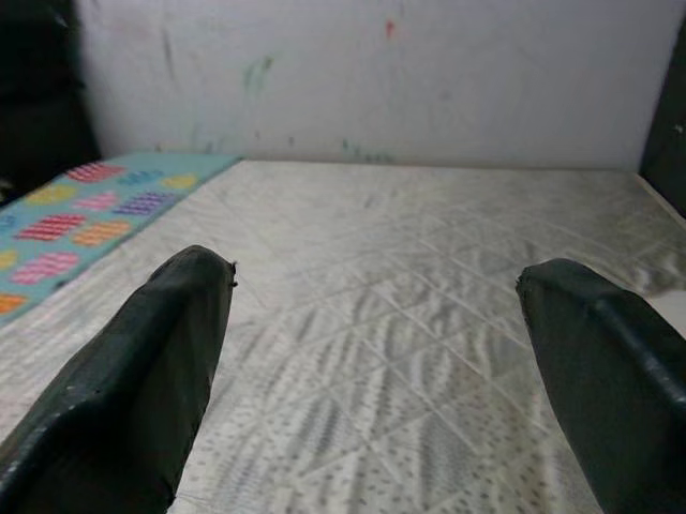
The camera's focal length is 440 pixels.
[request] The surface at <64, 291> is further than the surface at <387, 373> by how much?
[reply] Estimated 24.1 cm.
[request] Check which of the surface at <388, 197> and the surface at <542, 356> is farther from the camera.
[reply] It would be the surface at <388, 197>.
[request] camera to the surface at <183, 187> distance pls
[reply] 129.8 cm or so.
